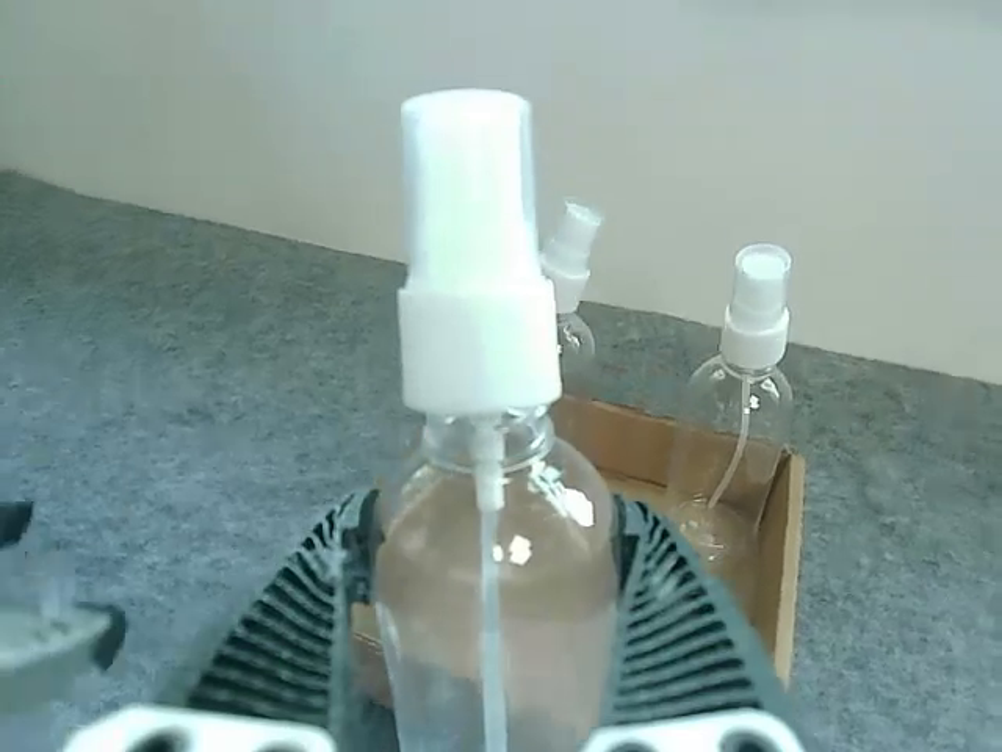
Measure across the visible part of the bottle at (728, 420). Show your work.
True size ≈ 4.2 cm
Edges: (682, 410), (790, 434)
Apparent size = sqrt((790 - 682)^2 + (434 - 410)^2) = 111 px
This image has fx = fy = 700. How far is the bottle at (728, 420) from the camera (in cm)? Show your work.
Depth = focal length * true size / apparent size = 700 * 4.2 / 111 = 26.5 cm
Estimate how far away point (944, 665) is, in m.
0.276
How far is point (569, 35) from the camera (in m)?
0.404
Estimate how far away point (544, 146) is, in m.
0.443
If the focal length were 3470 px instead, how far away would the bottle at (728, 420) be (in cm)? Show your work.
Depth = focal length * true size / apparent size = 3470 * 4.2 / 111 = 131.3 cm
